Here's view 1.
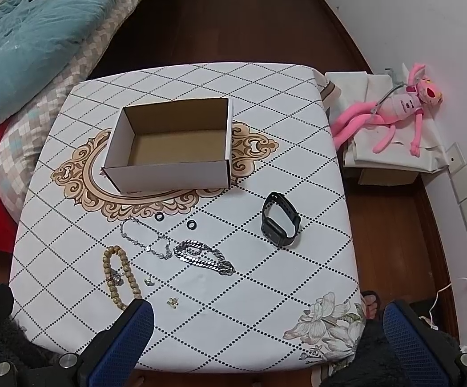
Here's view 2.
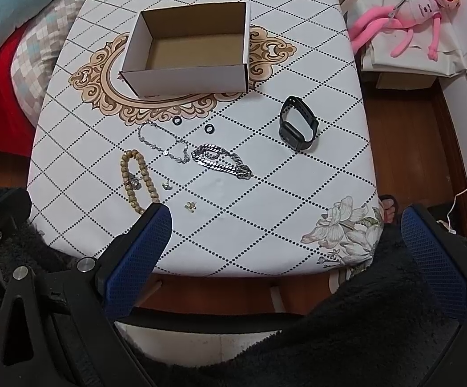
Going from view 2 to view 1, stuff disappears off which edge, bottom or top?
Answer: bottom
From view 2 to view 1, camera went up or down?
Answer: up
